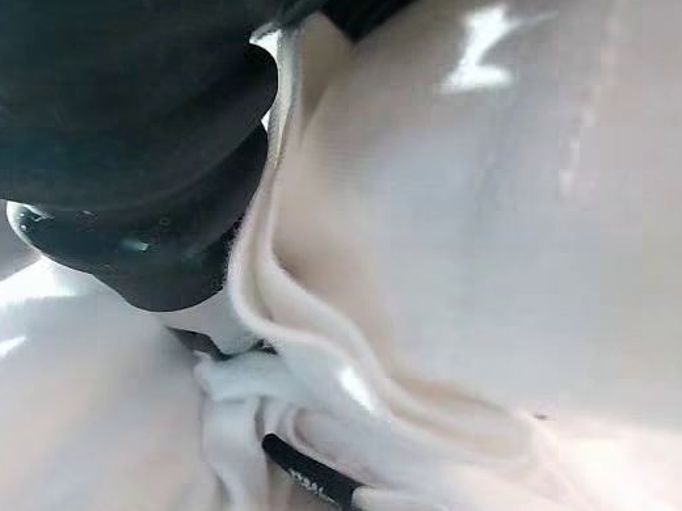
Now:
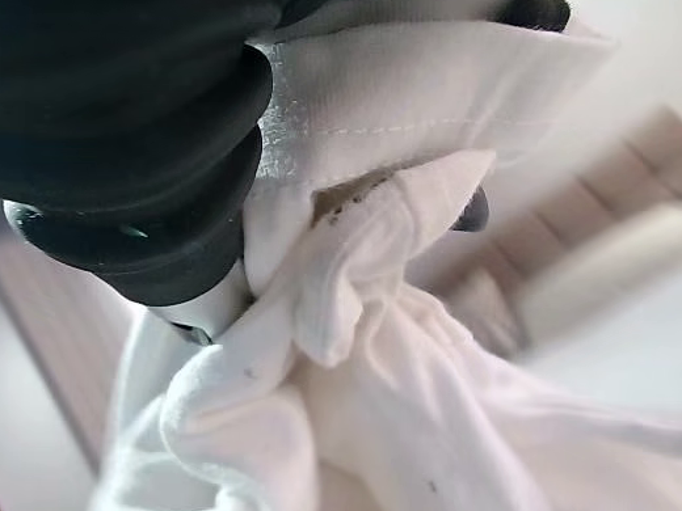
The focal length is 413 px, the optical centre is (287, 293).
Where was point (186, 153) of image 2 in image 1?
on the gripper
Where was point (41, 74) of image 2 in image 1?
on the gripper
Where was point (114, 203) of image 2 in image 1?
on the gripper
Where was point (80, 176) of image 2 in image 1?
on the gripper
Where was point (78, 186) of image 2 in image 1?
on the gripper
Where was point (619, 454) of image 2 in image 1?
out of view
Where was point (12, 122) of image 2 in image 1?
on the gripper
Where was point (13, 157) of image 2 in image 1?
on the gripper
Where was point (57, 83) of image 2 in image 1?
on the gripper
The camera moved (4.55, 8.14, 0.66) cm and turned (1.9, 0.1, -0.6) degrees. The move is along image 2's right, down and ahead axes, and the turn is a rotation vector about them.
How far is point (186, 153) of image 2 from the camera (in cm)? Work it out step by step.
Match in image 1: it moves with the camera, so can't triangulate
Estimated depth ≈ 6.2 cm
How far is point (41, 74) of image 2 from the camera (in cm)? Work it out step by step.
Match in image 1: it moves with the camera, so can't triangulate
Estimated depth ≈ 4.9 cm
